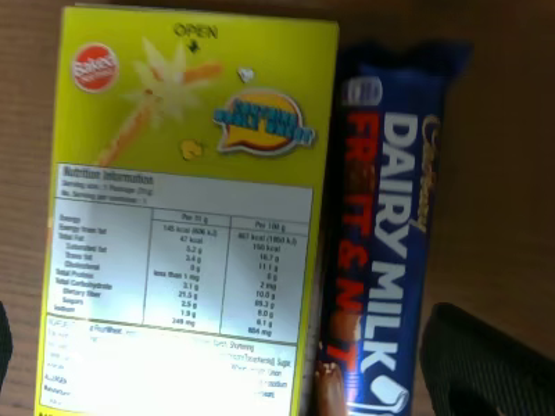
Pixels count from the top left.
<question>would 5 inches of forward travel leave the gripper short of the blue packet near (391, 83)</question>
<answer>nope</answer>
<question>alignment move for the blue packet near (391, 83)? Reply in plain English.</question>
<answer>The offset is 2.0 inches right and 1.5 inches up.</answer>
